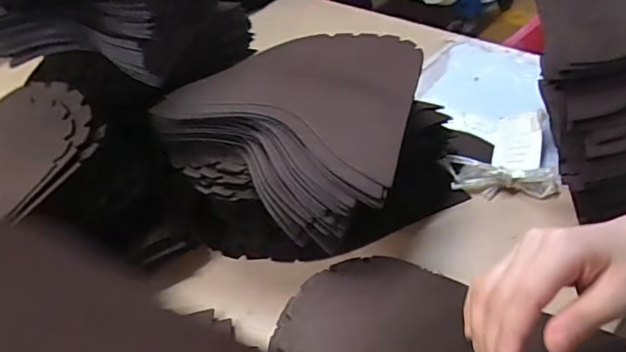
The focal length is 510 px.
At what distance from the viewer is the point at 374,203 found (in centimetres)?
41.3

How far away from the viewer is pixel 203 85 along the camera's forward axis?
21.06 inches

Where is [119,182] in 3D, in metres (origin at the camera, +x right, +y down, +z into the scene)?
(-0.192, 0.006, 0.502)

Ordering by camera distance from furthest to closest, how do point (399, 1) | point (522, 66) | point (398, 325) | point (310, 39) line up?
point (399, 1), point (522, 66), point (310, 39), point (398, 325)

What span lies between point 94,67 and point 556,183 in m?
0.519

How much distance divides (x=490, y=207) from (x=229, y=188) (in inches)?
11.54

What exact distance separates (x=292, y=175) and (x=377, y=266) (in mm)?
109

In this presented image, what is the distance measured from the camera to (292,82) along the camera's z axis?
0.502 meters

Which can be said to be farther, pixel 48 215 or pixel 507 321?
pixel 48 215

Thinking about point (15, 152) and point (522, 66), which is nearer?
point (15, 152)

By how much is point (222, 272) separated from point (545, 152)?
0.399m

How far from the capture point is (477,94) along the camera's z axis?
0.715m

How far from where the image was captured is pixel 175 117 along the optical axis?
50.3 cm

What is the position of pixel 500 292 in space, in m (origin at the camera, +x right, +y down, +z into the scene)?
(0.112, 0.069, 0.302)

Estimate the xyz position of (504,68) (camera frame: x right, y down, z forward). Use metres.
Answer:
(0.287, -0.161, 0.757)

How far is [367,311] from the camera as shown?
406 mm

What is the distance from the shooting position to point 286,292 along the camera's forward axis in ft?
1.704

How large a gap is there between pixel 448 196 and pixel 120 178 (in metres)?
0.354

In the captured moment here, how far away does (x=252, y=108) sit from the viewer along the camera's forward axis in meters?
0.489

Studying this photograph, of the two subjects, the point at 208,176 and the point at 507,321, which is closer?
the point at 507,321

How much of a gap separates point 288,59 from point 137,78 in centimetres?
16.4

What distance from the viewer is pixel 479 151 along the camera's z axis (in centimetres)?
64.3

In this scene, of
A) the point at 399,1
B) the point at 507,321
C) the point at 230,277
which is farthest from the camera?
the point at 399,1
